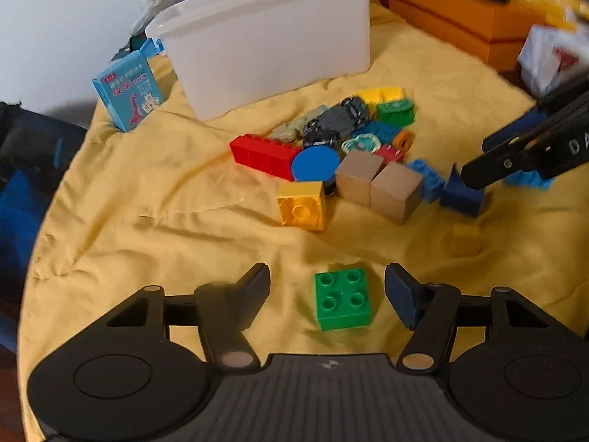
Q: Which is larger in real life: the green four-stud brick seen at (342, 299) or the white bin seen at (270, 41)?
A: The white bin.
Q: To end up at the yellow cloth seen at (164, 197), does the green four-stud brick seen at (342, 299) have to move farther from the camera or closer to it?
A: Farther.
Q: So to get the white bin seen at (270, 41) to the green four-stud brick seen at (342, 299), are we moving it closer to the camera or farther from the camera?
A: Closer.
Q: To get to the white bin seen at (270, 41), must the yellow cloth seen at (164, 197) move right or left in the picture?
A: Right.
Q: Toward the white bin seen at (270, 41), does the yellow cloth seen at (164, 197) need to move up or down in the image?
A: Up.
